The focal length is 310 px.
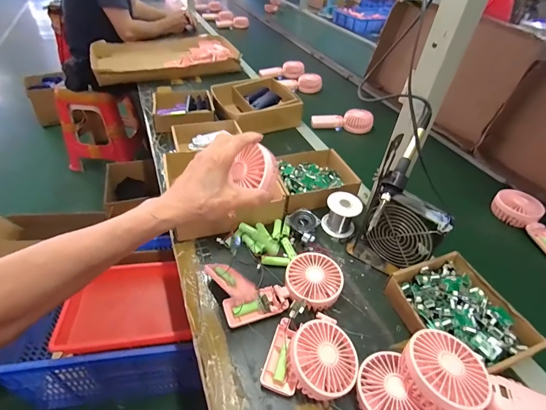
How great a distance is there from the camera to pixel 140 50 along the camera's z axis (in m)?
1.222

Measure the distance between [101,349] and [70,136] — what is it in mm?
1189

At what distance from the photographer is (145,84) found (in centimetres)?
104.1

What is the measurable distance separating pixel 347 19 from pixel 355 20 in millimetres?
63

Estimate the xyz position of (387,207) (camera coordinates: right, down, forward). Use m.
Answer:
(0.190, 0.005, 0.515)

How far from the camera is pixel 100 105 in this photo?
1509 mm

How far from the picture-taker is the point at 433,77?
45.5cm

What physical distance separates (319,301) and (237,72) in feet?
3.200

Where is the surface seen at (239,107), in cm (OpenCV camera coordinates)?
(-10.5, -30.2, 96.7)

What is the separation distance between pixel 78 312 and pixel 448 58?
3.306ft

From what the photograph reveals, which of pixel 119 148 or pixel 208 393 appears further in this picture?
pixel 119 148

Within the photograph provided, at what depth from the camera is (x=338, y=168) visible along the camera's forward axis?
695mm

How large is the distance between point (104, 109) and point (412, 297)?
1.584 meters

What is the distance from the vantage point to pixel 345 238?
1.953 feet

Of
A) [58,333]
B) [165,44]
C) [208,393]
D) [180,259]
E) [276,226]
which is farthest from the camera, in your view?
[165,44]

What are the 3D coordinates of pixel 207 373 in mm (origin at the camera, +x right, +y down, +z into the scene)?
(-86, 221, 408)

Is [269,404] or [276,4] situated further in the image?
[276,4]

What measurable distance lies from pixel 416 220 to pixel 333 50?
1.926 metres

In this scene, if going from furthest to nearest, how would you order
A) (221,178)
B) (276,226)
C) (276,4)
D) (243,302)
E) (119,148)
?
1. (276,4)
2. (119,148)
3. (276,226)
4. (243,302)
5. (221,178)

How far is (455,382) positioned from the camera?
1.079 ft

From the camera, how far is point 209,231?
0.573m

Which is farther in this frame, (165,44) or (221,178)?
(165,44)

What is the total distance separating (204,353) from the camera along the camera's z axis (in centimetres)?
42.6
